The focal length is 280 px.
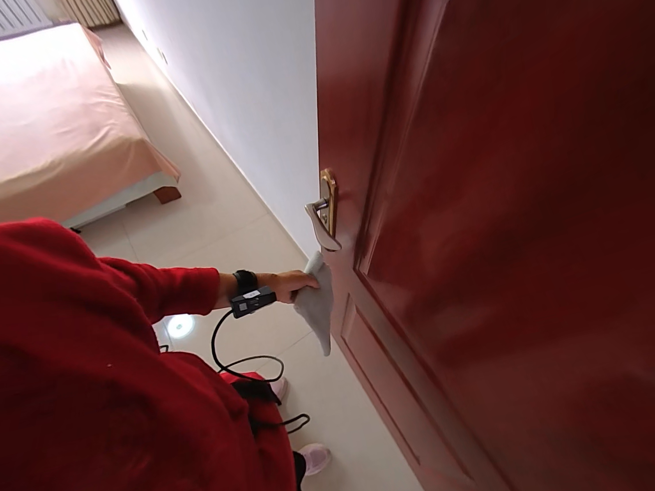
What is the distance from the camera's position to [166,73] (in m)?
2.131

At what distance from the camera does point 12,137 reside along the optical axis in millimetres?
1342

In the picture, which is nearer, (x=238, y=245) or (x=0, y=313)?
(x=0, y=313)

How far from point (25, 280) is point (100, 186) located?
5.530 feet

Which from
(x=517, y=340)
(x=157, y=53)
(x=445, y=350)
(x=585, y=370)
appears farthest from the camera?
(x=157, y=53)

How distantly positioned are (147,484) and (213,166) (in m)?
2.071

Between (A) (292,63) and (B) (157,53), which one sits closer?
(A) (292,63)

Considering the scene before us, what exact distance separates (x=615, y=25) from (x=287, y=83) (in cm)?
135.7

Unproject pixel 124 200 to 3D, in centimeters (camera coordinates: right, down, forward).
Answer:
(-113.7, -25.5, 155.0)

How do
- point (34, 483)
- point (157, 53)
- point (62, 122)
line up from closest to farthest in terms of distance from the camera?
point (34, 483) < point (62, 122) < point (157, 53)

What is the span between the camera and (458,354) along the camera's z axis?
1.087 m

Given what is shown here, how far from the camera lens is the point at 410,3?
0.225 meters

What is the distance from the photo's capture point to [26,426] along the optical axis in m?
0.147

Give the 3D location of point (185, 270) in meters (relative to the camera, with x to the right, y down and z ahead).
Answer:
(-0.218, 0.039, 0.426)

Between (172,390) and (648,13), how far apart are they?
725 millimetres

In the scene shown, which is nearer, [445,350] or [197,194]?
[445,350]

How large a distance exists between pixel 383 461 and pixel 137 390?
128.8 cm

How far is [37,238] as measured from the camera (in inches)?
7.61

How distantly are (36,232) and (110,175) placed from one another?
162.4cm

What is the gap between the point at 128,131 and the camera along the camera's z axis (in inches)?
57.04

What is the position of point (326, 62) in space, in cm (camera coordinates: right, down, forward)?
(-0.4, -51.2, 77.5)

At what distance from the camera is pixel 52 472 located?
0.483 ft

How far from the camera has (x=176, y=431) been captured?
0.706ft
